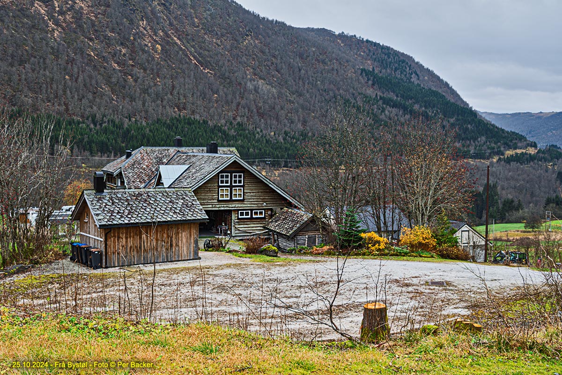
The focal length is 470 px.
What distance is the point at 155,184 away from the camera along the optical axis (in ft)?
116

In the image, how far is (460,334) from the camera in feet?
26.6

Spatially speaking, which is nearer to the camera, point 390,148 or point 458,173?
point 458,173

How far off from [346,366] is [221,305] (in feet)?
19.1

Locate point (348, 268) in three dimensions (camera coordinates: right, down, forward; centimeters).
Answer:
(272, 325, 1903)

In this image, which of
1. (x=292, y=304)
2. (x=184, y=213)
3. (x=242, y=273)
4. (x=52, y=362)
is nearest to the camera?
(x=52, y=362)

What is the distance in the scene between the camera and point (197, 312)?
10508mm

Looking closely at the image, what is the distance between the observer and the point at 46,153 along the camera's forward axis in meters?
19.2

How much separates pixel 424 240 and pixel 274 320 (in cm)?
1835

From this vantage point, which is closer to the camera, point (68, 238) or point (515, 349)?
point (515, 349)

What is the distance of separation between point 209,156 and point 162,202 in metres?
13.4

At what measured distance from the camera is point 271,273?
57.0 ft

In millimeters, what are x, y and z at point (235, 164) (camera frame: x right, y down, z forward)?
(-3069, -1558, 31828)

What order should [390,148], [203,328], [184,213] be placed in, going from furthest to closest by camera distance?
[390,148] → [184,213] → [203,328]

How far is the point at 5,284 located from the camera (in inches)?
570

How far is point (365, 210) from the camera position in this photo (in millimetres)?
34000

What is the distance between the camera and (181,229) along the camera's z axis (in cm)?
2105

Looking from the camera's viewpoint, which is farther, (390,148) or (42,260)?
(390,148)

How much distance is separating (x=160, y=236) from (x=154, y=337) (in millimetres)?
13026

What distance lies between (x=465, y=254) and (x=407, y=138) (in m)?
14.7

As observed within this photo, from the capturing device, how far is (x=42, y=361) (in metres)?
6.50

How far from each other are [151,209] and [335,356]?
48.0 feet

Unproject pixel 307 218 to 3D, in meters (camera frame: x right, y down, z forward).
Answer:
(1.64, 1.87, 28.88)
